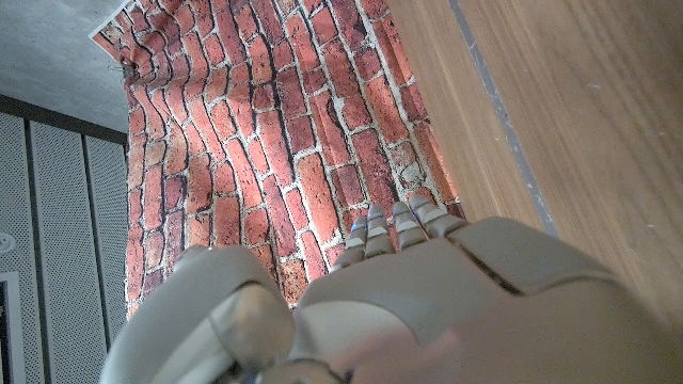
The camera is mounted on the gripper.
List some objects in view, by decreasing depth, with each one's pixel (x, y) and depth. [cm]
- red brick-print cloth: [269, 127], 57.6 cm
- brown wooden panel: [480, 163], 34.1 cm

